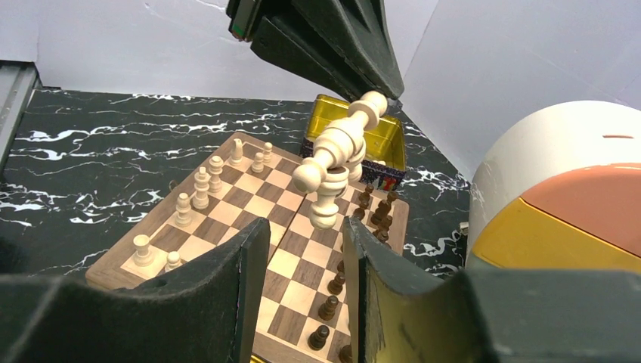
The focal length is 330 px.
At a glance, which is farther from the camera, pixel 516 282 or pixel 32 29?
pixel 32 29

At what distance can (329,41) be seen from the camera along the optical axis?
0.15m

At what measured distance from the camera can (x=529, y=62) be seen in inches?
21.72

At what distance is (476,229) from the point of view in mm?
362

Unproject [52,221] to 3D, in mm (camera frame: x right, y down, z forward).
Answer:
(-288, 39, 347)

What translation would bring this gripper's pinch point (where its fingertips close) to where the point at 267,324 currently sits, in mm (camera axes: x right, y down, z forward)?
(-41, 111, 154)

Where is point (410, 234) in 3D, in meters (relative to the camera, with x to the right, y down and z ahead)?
(0.132, 0.073, 0.482)

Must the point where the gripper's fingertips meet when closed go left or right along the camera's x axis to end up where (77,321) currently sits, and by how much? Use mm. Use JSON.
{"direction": "left", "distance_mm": 19}

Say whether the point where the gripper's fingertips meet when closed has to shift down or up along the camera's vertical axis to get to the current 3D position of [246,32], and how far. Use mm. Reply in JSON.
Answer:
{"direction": "up", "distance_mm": 98}

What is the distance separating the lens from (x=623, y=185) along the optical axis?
0.858ft

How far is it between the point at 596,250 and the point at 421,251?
20.5 centimetres

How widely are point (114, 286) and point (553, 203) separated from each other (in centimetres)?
40.0

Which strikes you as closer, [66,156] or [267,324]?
[267,324]

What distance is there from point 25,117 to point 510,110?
0.76 metres

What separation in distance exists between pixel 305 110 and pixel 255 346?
48.3cm

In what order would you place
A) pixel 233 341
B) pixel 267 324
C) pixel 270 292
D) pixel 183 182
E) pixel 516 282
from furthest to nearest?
pixel 183 182 > pixel 270 292 > pixel 267 324 > pixel 233 341 > pixel 516 282

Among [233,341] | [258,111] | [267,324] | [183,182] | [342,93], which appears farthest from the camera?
[258,111]

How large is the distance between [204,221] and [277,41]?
258 millimetres

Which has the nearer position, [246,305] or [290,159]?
[246,305]

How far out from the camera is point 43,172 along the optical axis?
388 millimetres

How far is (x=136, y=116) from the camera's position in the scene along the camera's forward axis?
0.51m

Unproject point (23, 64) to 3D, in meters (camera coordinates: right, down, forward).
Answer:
(-0.487, -0.197, 0.531)

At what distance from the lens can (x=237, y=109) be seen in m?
0.60

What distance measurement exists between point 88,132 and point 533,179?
0.55 meters

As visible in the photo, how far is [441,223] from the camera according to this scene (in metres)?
0.52

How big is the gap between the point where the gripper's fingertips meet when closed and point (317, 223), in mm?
13

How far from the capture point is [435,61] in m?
0.73
